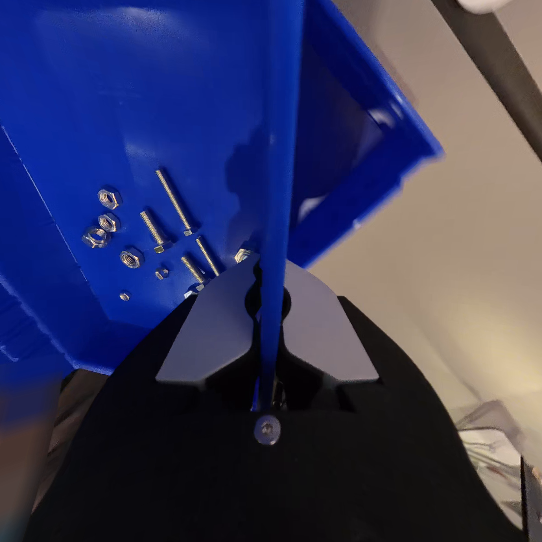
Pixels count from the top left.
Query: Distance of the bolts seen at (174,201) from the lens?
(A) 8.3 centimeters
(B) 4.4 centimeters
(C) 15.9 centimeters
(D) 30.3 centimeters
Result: C
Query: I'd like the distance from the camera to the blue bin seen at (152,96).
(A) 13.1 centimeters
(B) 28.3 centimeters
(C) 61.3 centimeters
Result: A
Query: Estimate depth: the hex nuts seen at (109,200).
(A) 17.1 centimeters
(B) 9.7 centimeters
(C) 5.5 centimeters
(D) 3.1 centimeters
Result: A
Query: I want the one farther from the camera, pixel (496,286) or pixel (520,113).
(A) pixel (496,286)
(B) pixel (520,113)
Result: A
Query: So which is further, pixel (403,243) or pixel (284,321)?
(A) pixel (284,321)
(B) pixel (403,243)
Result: B
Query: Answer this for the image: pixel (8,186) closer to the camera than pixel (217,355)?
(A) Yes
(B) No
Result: B
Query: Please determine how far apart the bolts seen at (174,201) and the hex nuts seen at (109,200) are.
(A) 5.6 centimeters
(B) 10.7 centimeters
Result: A
